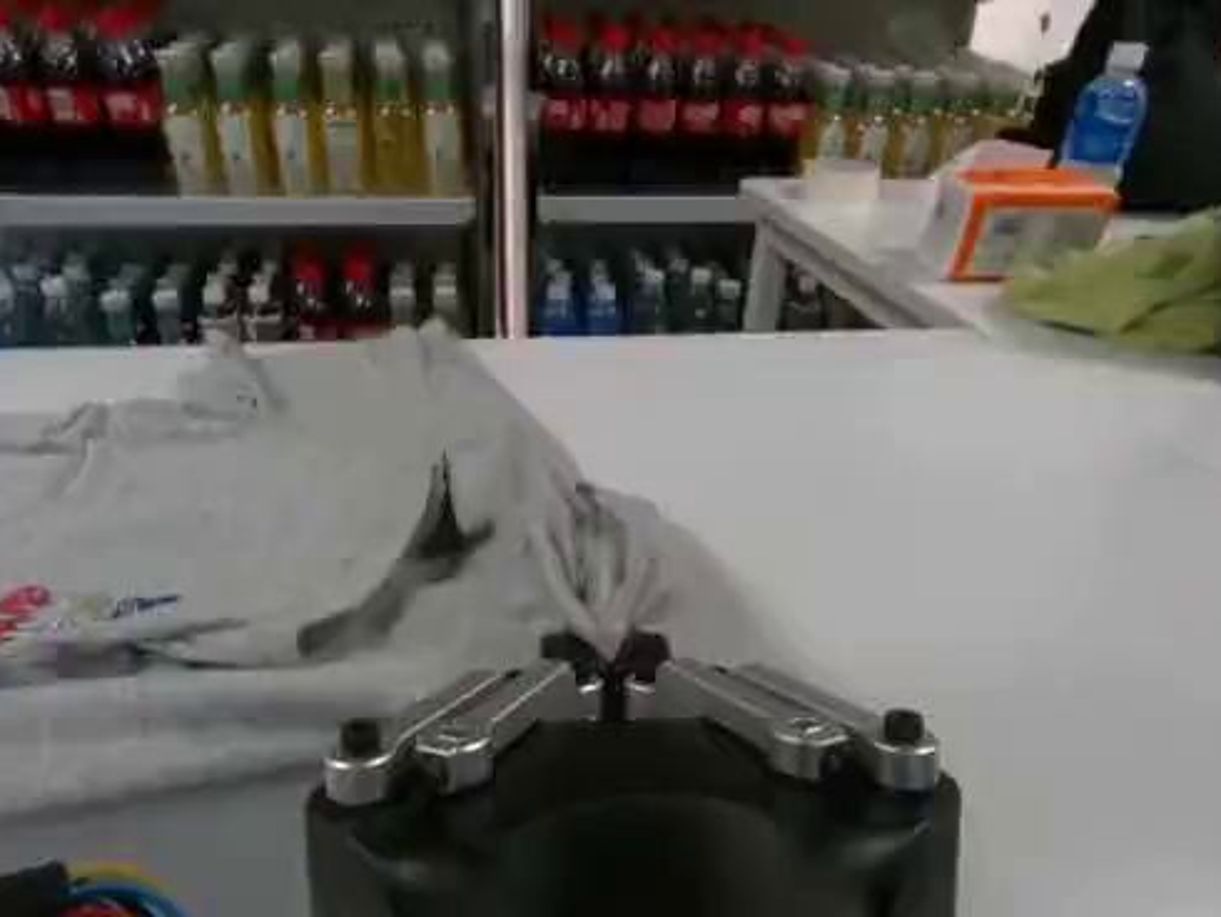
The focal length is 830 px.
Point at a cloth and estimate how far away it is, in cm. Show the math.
Location: (1142, 290)
Edges: (1115, 246), (1147, 348)
Size in pixels = √((1147 - 1115)² + (348 - 246)²) = 107 px
Physical size ≈ 8.8 cm
Distance = focal length · physical size / size in pixels = 830 · 8.8 / 107 = 68.3 cm
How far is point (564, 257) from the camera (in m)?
1.492
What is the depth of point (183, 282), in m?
1.324
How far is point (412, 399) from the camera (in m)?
0.474
